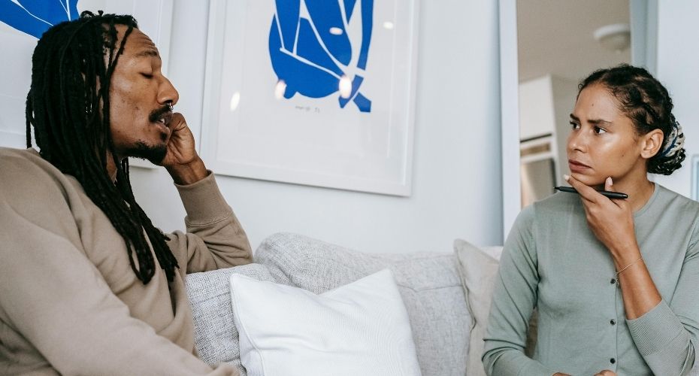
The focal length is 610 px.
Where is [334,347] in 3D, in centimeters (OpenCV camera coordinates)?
(-3, 33, 129)

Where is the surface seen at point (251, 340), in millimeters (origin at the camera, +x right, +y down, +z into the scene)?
(-205, 317, 1280)

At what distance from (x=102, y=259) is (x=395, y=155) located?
141cm

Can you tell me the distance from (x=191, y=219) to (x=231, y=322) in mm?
349

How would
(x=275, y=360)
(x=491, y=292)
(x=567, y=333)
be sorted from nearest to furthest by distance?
1. (x=275, y=360)
2. (x=567, y=333)
3. (x=491, y=292)

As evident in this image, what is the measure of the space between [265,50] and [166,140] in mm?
717

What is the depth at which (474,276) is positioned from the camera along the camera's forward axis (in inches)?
71.9

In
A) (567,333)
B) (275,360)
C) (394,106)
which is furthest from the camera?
(394,106)

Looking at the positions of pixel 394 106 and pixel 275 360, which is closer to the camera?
pixel 275 360

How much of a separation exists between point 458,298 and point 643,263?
576 millimetres

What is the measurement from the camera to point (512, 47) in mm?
2637

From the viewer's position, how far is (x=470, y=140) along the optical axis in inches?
103

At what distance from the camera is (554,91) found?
2551 mm

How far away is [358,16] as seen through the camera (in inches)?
88.0

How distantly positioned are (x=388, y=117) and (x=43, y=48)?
132 cm

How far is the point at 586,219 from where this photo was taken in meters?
1.58

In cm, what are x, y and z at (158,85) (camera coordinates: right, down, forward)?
(-41, -22, 131)

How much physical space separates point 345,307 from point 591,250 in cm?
65

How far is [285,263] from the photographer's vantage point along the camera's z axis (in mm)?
1551

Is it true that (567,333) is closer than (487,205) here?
Yes

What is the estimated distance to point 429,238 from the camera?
2.46m

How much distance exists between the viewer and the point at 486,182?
268 cm
